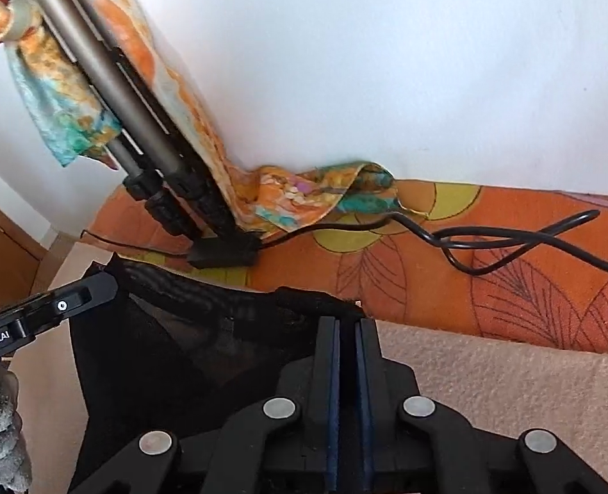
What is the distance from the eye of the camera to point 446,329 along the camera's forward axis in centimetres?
17.6

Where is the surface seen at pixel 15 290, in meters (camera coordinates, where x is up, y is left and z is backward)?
(-0.199, 1.282, -1.403)

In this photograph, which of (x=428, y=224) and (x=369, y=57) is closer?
(x=369, y=57)

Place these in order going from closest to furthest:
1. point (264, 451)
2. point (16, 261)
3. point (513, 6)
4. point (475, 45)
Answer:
point (264, 451)
point (513, 6)
point (475, 45)
point (16, 261)

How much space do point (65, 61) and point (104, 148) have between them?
0.072m

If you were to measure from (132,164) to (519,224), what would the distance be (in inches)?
9.37

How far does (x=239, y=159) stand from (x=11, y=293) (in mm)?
1681

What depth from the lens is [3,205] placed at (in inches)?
53.61

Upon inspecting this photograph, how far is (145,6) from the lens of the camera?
0.596ft

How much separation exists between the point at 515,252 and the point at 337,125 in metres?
0.119

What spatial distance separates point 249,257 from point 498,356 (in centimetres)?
16.2

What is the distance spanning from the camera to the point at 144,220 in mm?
371

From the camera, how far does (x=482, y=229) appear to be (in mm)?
193

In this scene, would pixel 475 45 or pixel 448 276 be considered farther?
pixel 448 276

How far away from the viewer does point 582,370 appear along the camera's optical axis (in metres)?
0.132

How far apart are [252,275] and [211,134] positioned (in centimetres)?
10.0

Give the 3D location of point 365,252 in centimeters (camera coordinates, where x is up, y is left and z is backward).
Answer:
(-0.3, -3.5, -22.1)

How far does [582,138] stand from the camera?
14.8cm

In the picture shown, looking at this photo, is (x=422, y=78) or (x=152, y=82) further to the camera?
(x=152, y=82)

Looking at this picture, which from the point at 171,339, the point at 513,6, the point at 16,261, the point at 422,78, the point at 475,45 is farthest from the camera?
the point at 16,261

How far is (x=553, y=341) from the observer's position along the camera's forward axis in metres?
0.147

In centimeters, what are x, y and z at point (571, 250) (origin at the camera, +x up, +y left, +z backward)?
(-0.2, -13.1, -16.3)

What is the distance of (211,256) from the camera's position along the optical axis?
26.5 cm
